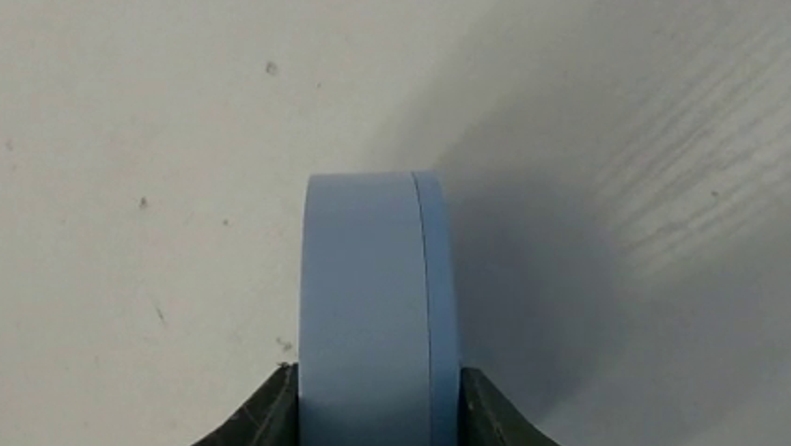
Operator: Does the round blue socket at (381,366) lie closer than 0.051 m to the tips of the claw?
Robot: Yes.
